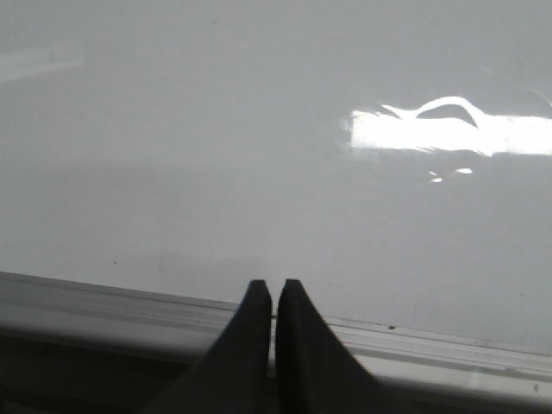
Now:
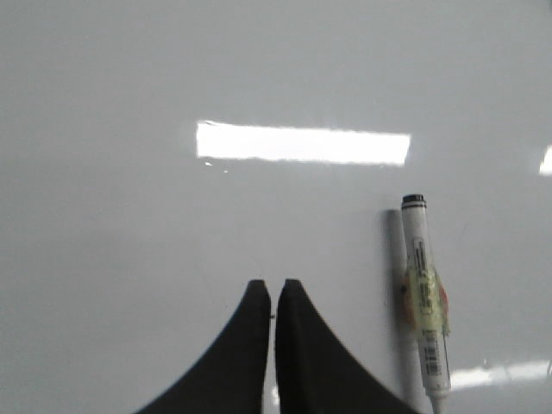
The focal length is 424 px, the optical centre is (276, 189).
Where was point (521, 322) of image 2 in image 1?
out of view
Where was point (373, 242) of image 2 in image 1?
out of view
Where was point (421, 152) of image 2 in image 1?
out of view
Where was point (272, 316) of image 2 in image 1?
moved
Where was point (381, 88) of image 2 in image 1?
out of view
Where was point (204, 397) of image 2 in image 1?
on the gripper
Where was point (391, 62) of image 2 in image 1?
out of view
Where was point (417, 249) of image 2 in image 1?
out of view
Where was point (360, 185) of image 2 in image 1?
out of view
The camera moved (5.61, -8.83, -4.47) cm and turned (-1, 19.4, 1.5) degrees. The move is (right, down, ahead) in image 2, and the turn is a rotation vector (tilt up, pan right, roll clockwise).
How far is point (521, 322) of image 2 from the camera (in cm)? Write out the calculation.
Same point in image 1: out of view, so can't triangulate
Estimated depth ~ 27.5 cm
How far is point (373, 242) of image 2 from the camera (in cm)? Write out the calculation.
Same point in image 1: out of view, so can't triangulate
Estimated depth ~ 25.7 cm
